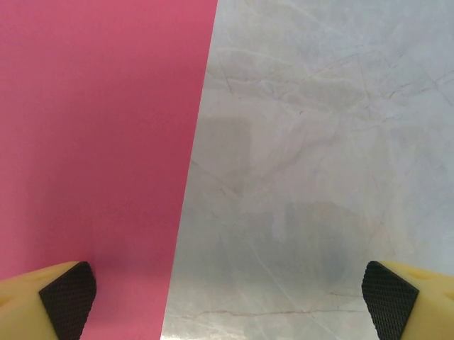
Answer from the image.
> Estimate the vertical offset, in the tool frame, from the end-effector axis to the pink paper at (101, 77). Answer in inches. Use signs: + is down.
-2.4
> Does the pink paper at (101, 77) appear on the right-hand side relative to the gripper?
No
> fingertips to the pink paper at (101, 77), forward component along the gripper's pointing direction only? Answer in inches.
1.0
